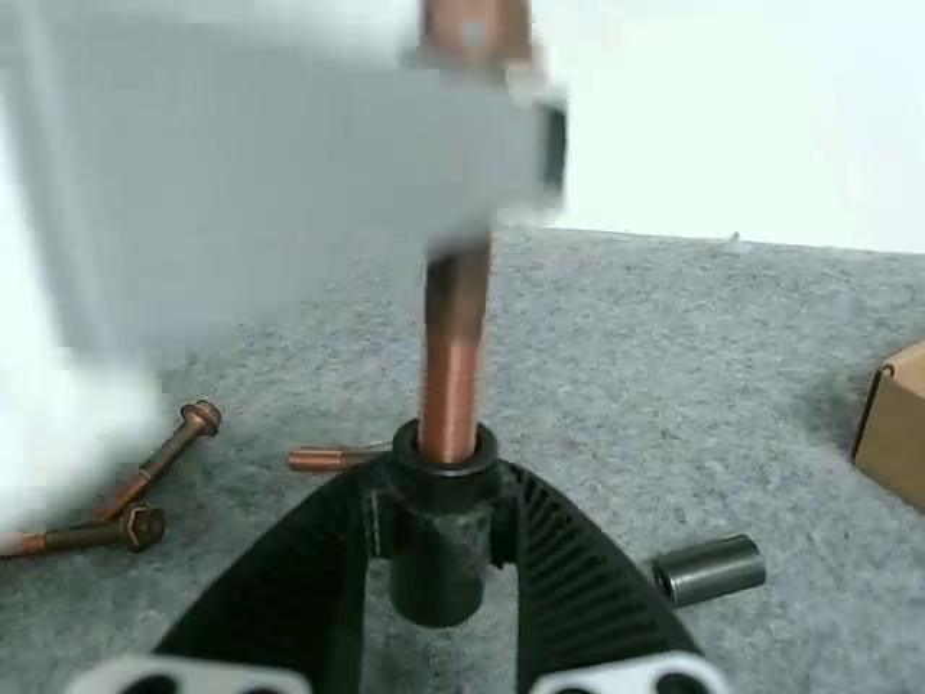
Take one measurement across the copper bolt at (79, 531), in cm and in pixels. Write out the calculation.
Real size: about 6.1 cm
Opposite edges: (24, 534), (165, 527)
Size in the image = sqrt((165 - 24)^2 + (534 - 527)^2) = 141 px
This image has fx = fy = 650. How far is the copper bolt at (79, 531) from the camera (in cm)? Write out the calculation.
Depth = focal length * real size / size in the image = 650 * 6.1 / 141 = 28.1 cm
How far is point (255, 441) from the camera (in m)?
0.323
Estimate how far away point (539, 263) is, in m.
0.440
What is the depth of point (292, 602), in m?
0.086
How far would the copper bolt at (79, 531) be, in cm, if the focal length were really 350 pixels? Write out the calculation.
Depth = focal length * real size / size in the image = 350 * 6.1 / 141 = 15.1 cm
